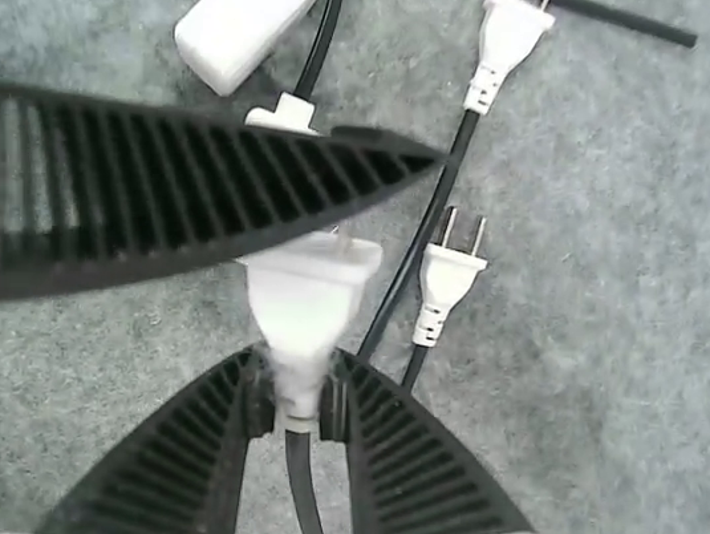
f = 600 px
### What's the depth to the white two-prong plug at pixel (303, 292)?
11.4 cm

### How far is the white two-prong plug at pixel (303, 292) away from pixel (591, 357)?
17.5 cm

### Pixel (325, 352) closer than 22 cm to the lens?
Yes

### For the white outlet block at pixel (251, 13) and pixel (179, 381), whose distance to the camera is larger?
Pixel (179, 381)

### Estimate how far from the lens pixel (534, 416) is.
25.0 cm

### is pixel (340, 12) more distant from the lens than pixel (518, 433)
No

### What's the distance from my viewpoint to pixel (615, 112)?
23.2 cm

### Judge whether pixel (591, 357) lies more than 15 cm away from the camera.
Yes

